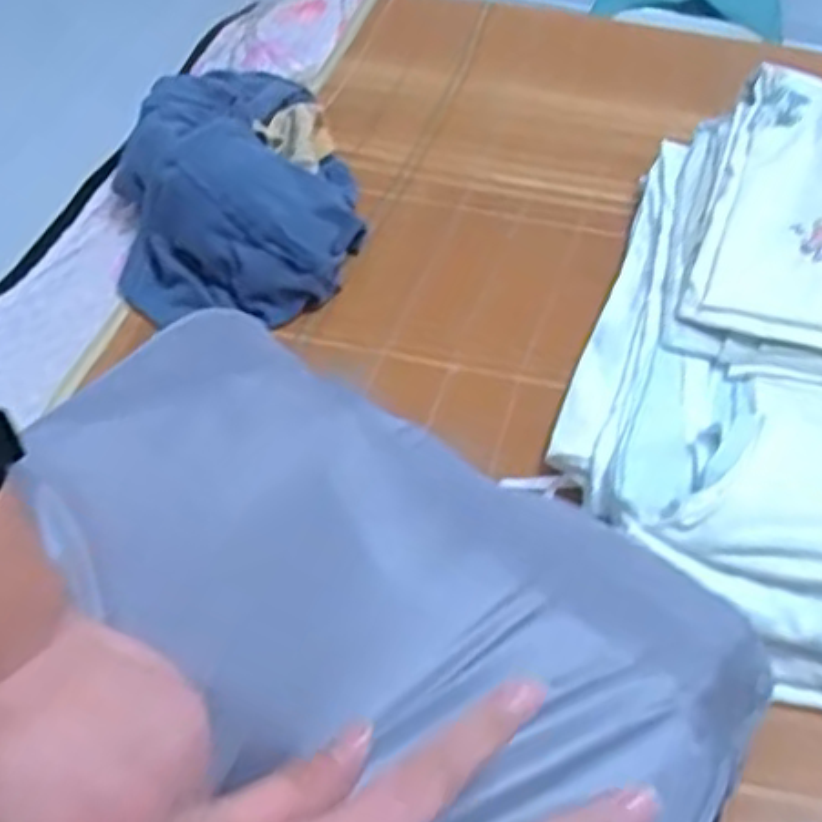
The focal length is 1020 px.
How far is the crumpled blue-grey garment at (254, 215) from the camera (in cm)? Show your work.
Edges: (267, 73), (269, 328)
True size ≈ 20.9 cm
Size in the image = √((269 - 267)² + (328 - 73)²) = 255 px
Depth = focal length · true size / size in the image = 1020 · 20.9 / 255 = 83.6 cm
